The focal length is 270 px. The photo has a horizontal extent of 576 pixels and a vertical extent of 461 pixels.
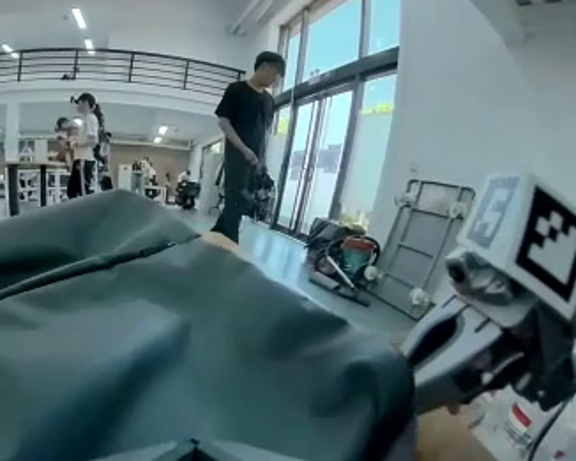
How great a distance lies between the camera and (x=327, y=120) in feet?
14.83

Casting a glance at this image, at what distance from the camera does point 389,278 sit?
8.472 feet

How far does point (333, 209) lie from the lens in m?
4.09

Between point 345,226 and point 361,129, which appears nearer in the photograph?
point 345,226

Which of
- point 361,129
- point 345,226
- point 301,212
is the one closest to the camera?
point 345,226

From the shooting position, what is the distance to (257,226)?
5289mm

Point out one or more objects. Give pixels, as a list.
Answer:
- bag (108, 329)

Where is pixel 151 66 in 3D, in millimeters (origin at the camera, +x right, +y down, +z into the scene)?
(-2632, -3806, 5245)

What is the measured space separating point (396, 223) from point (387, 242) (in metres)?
0.20

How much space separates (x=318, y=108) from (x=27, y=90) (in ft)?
19.14

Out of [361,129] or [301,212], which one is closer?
[361,129]

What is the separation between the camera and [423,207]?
2524mm

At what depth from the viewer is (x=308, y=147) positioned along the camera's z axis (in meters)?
4.78

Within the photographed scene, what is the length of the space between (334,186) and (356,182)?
399 millimetres

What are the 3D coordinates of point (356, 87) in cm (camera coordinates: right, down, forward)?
(101.8, -200.9, 392.7)

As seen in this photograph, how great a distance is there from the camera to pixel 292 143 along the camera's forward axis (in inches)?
205.54

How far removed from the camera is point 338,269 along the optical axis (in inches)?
97.77

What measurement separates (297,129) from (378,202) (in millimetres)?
2707
